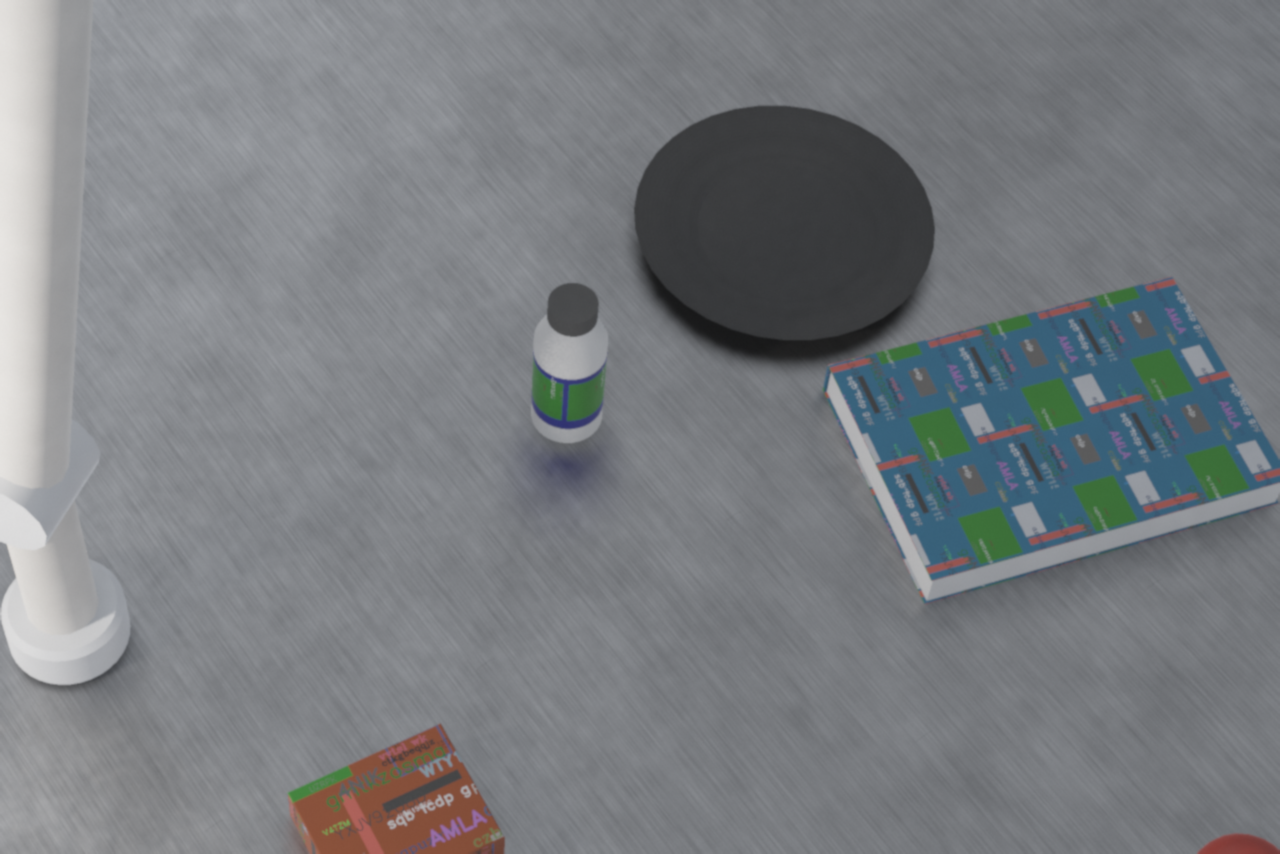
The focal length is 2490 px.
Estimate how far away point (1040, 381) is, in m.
1.548
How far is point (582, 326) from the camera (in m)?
1.450
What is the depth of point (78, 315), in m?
1.568
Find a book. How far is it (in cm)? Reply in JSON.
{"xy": [1051, 438], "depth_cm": 152.4}
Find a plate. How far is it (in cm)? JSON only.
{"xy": [784, 222], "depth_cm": 163.9}
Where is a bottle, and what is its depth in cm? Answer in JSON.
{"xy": [569, 365], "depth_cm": 146.9}
